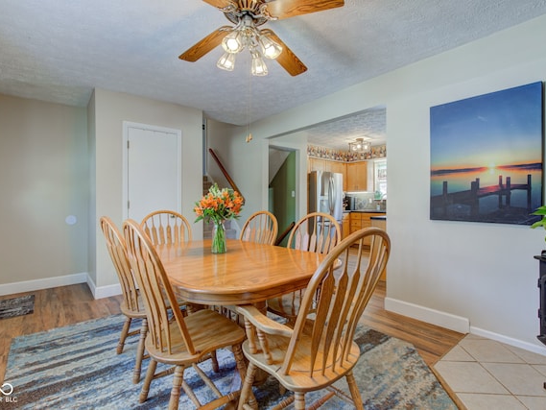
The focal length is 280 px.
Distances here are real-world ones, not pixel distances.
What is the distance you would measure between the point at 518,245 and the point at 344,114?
1992mm

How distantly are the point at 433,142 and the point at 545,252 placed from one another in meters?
1.20

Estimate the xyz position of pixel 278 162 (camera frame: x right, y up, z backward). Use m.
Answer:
(0.12, 0.87, -5.69)

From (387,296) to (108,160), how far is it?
343 cm

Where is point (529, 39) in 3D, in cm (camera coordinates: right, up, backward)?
(182, 117, -193)

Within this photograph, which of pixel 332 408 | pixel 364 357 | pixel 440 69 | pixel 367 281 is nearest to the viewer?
pixel 367 281

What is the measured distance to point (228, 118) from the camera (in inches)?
173

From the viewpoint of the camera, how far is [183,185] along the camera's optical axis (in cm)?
385

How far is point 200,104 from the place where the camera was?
3.70m

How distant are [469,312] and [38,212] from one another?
4856 mm

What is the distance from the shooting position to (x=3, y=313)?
2.80 meters

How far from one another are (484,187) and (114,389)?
2.87m

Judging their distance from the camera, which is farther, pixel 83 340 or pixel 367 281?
pixel 83 340

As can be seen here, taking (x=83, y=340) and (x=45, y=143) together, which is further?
(x=45, y=143)

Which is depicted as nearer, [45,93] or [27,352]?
[27,352]

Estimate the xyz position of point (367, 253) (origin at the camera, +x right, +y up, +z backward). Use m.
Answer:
(1.98, -1.01, -5.80)

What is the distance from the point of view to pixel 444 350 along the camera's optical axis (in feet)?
6.49

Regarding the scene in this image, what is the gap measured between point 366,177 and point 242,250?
5.41 meters

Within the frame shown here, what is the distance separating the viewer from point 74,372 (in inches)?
71.2

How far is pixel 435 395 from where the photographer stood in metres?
1.53

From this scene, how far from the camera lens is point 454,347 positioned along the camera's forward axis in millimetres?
2027

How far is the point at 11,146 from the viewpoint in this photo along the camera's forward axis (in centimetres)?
347

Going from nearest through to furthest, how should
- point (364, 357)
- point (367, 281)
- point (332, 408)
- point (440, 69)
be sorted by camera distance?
point (367, 281) → point (332, 408) → point (364, 357) → point (440, 69)
